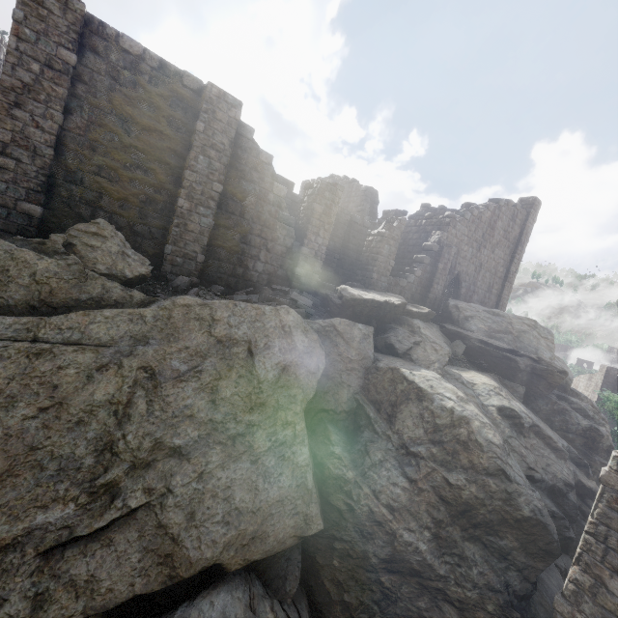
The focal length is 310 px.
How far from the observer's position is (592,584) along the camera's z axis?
18.4ft

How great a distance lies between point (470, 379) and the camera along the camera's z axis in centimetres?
1223

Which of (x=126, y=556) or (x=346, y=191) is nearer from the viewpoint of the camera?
(x=126, y=556)

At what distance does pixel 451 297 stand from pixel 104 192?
69.9ft

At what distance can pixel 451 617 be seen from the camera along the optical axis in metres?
7.25

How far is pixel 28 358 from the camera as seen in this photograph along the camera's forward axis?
6.21m

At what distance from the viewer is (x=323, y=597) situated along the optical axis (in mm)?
8062

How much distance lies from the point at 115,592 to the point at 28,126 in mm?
11301

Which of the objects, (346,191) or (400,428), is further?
(346,191)

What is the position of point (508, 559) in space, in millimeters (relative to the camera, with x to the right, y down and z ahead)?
(4767, 5990, 7387)

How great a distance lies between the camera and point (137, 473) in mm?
6383

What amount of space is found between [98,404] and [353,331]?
7408mm

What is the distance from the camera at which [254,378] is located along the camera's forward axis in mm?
7992

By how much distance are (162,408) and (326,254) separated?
51.3 ft

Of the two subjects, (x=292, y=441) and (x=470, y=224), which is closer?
(x=292, y=441)

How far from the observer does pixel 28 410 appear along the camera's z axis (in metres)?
5.98

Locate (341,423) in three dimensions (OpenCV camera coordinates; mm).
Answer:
(986, 3489, 9422)

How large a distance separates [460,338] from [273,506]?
44.3ft

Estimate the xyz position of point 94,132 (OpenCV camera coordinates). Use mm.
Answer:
(-6502, -5333, 9352)

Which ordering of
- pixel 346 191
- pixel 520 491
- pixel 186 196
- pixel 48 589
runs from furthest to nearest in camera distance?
pixel 346 191 > pixel 186 196 > pixel 520 491 > pixel 48 589

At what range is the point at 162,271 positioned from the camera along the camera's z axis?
35.8 ft

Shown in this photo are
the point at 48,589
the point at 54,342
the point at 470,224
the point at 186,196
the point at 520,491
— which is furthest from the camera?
the point at 470,224

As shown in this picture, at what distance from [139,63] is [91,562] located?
42.6 ft
